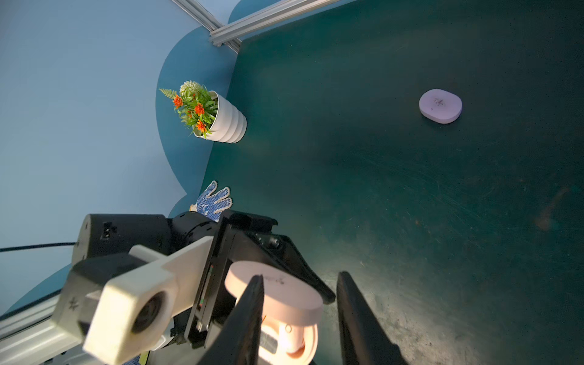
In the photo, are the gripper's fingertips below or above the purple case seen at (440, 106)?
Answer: below
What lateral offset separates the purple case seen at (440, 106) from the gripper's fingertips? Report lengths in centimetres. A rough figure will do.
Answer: 23 centimetres right
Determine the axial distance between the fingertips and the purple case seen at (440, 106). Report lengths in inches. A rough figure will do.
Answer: 10 inches
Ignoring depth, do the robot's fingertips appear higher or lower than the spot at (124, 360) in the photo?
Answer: higher
